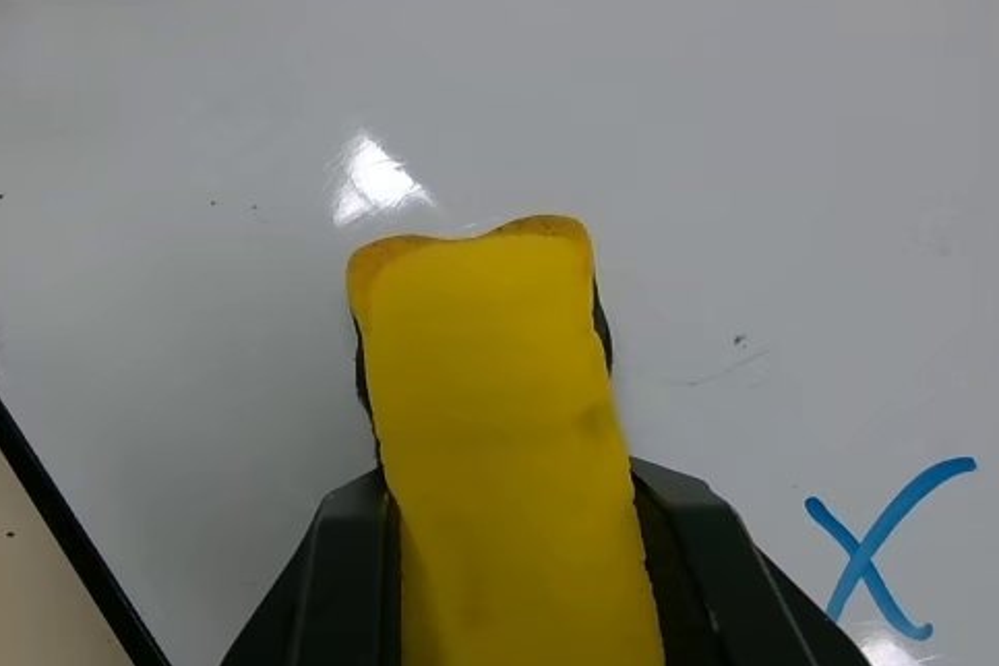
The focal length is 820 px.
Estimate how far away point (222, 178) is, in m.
0.158
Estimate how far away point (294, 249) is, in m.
0.150
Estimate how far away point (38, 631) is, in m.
0.134
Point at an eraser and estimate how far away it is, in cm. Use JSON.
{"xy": [503, 445], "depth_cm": 8.7}
